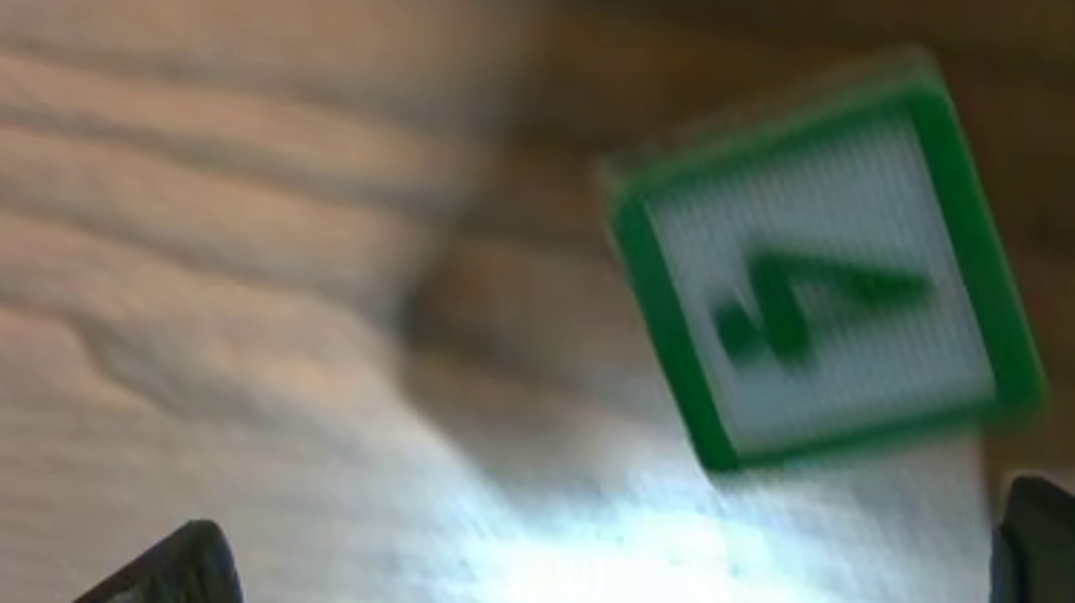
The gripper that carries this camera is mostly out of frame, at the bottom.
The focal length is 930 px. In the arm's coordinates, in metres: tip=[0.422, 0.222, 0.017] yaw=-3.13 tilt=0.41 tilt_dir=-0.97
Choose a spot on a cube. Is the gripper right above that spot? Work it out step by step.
Cube: at (819, 275)
Going straight down, the gripper lands at: (634, 507)
Error right in the picture ≈ 0.022 m
Error up in the picture ≈ 0.035 m
Picture right, in the arm's axes = (cos(yaw), sin(yaw)) = (cos(-3.13), sin(-3.13)) = (-1.000, -0.012)
Picture up, in the arm's axes = (-sin(yaw), cos(yaw)) = (0.012, -1.000)
Move = error right × picture right + error up × picture up = 0.022 × (-1.000, -0.012) + 0.035 × (0.012, -1.000) = (-0.022, -0.035) m
Goal = tip + move = (0.422, 0.222) + (-0.022, -0.035) = (0.400, 0.187) m
Length of the move = √((-0.022)² + (-0.035)²) = 0.041 m
Lined up (within 0.02 m)? 0.041 ≥ 0.02, so no
